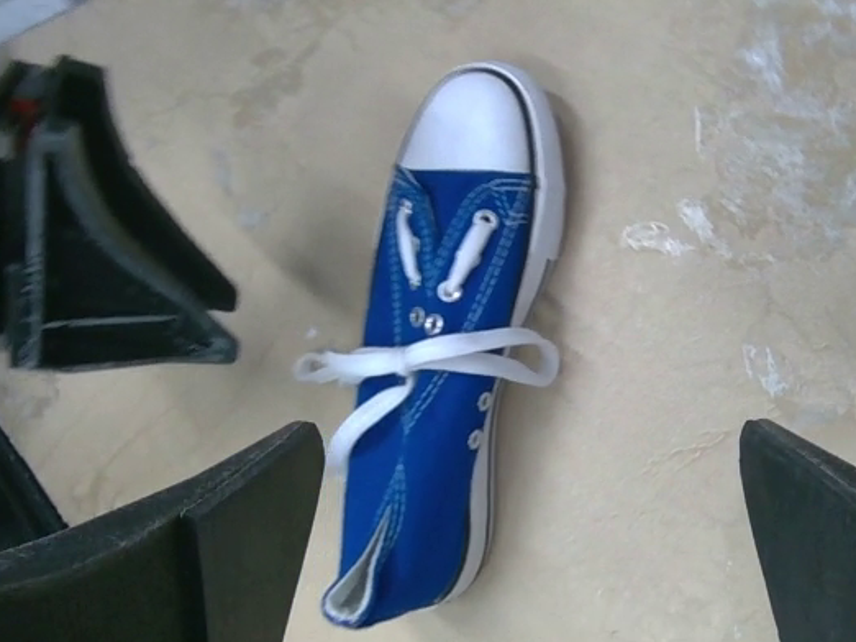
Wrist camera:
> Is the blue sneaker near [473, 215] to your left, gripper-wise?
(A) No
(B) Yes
(B) Yes
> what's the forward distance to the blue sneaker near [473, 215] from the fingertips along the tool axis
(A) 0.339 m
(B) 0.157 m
(B) 0.157 m
